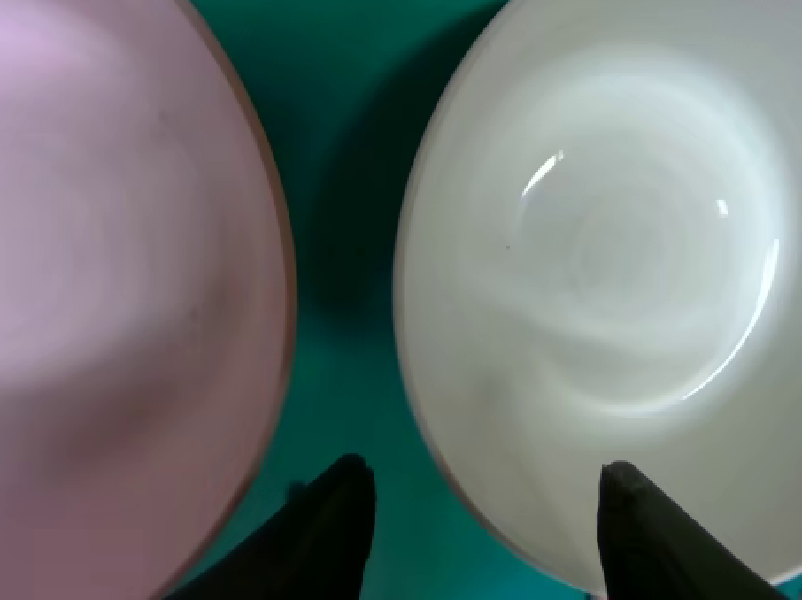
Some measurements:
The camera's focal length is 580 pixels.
Which side of the white bowl at x=700, y=227 do I nudge, left or right, so it ends up farther from the middle of the image?
A) left
B) right
A
If one arm comes in from the left edge of the photo and another from the right, which arm is nearer to the white bowl at x=700, y=227, right or left?
A) left
B) right
B
